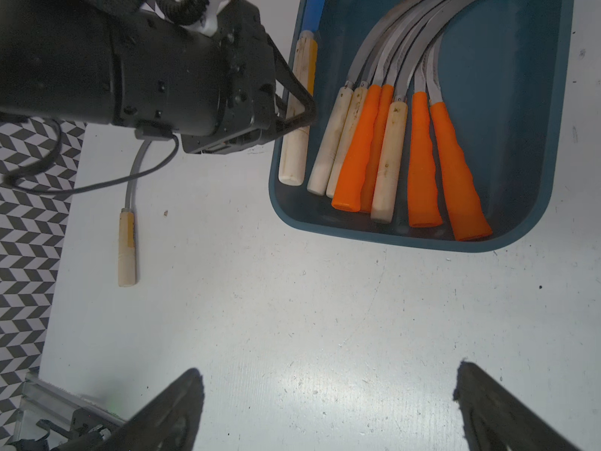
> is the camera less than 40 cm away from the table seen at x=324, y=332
yes
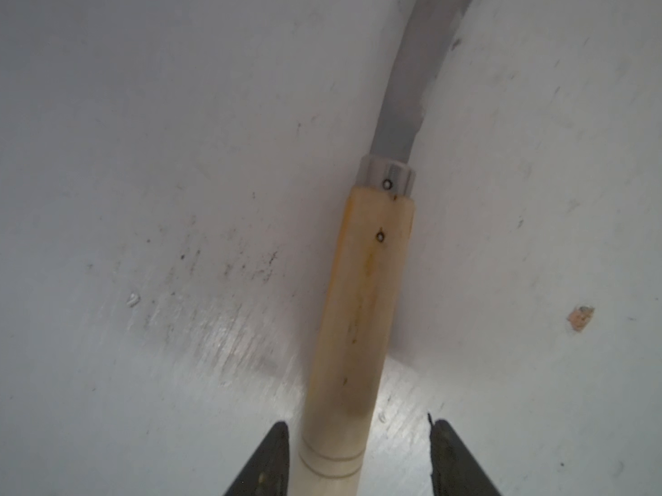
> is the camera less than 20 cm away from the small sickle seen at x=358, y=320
yes
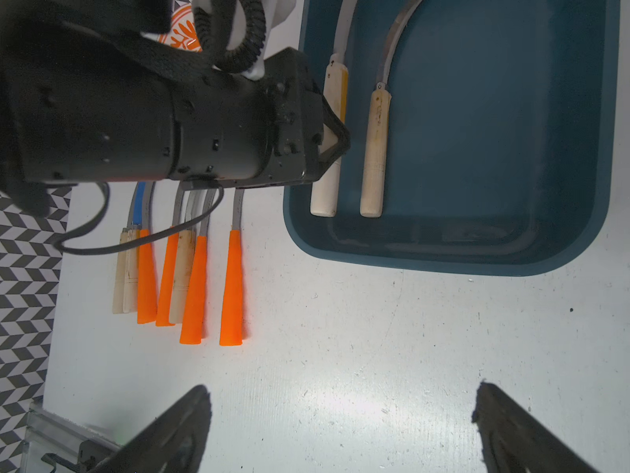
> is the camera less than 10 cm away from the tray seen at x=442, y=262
no
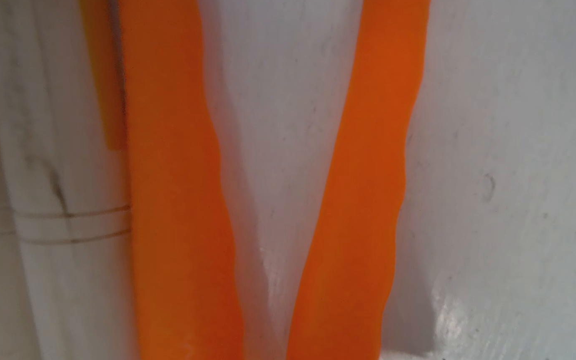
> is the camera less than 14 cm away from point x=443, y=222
yes
